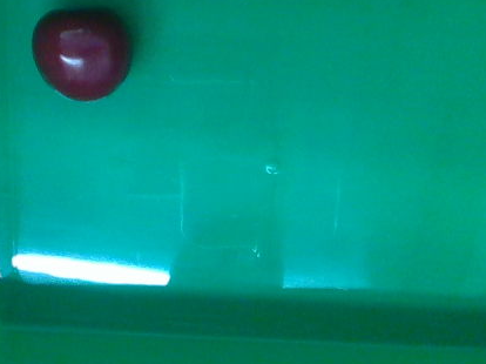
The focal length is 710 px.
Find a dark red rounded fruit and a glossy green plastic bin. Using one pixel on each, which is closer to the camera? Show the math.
Dark red rounded fruit: at (80, 46), depth ≈ 37.7 cm
Glossy green plastic bin: at (294, 230), depth ≈ 44.2 cm
Comparison: 37.7 < 44.2
Closer: dark red rounded fruit
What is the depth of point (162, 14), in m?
0.42
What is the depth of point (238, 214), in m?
0.44
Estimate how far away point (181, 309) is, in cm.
45.4
